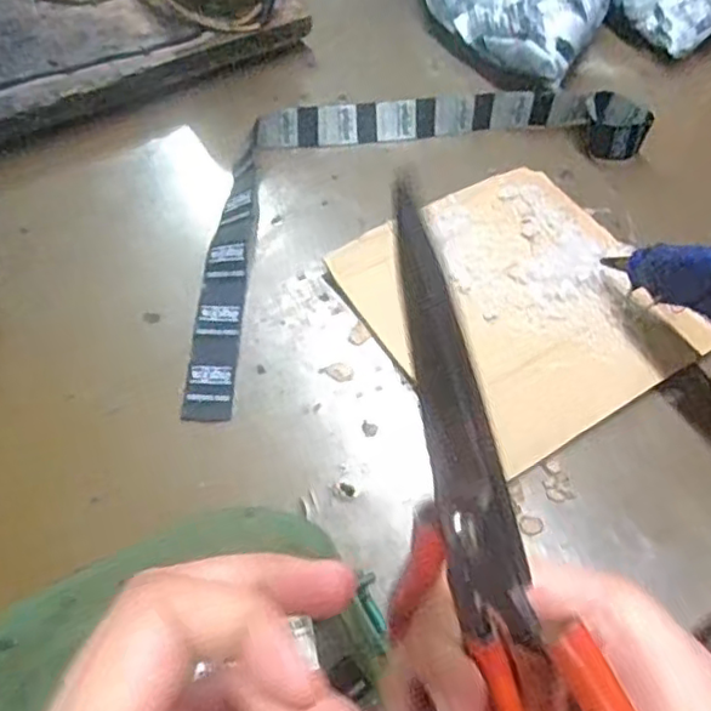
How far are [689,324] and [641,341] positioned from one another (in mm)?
30

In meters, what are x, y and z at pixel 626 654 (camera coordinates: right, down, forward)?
(0.060, 0.067, 0.162)

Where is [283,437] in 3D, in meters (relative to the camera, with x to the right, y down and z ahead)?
(-0.034, 0.039, 0.345)

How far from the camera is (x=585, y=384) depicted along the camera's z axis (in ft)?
1.205

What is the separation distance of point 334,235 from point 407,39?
0.753ft

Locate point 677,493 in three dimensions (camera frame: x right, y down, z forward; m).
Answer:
(0.153, 0.065, 0.345)

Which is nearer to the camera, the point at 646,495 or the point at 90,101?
the point at 646,495

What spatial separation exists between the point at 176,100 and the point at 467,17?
8.11 inches

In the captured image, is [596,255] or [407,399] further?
[596,255]

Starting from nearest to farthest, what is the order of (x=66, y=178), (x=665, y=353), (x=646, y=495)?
(x=646, y=495) → (x=665, y=353) → (x=66, y=178)

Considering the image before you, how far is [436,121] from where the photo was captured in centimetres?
46.2

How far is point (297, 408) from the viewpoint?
1.162 feet

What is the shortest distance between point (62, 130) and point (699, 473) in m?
0.396

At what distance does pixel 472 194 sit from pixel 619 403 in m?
0.151

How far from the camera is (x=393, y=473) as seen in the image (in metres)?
0.339

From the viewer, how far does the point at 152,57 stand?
1.483 ft

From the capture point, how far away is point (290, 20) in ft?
1.590

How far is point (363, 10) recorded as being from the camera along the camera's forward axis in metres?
0.572

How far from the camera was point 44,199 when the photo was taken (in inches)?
16.23

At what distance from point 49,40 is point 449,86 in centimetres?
26.9

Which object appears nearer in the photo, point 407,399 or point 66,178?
point 407,399

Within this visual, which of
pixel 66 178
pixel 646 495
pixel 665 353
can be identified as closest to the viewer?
pixel 646 495

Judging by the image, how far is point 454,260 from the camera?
1.328ft
